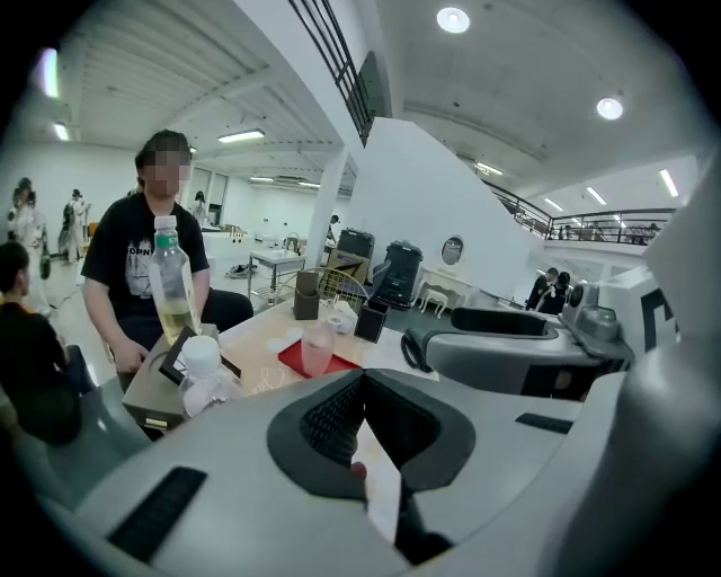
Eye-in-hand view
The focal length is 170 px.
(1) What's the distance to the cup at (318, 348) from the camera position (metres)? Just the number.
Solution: 0.35
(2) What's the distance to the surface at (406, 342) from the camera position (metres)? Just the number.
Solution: 0.58
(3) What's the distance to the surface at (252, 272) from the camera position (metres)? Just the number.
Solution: 3.14
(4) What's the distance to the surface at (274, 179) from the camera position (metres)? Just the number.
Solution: 4.43
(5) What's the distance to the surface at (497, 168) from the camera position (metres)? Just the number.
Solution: 3.67
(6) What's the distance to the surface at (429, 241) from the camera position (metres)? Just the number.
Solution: 3.03
